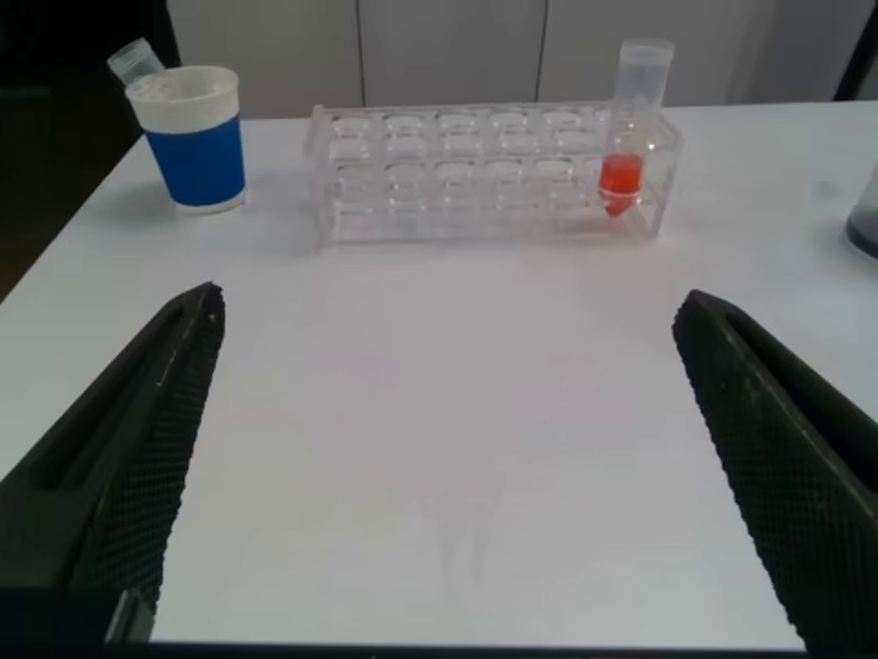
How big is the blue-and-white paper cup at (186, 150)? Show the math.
Actual size ≈ 10.7 cm
Edges: (180, 69), (191, 211)
Apparent size = √((191 - 180)² + (211 - 69)²) = 142 px
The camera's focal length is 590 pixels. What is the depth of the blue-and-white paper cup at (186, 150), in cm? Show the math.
Distance = focal length · actual size / apparent size = 590 · 10.7 / 142 = 44.5 cm
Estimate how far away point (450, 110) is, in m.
0.417
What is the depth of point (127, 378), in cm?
9.1
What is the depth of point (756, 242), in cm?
40.5
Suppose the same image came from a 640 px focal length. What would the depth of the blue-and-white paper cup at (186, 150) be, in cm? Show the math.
Distance = focal length · actual size / apparent size = 640 · 10.7 / 142 = 48.2 cm
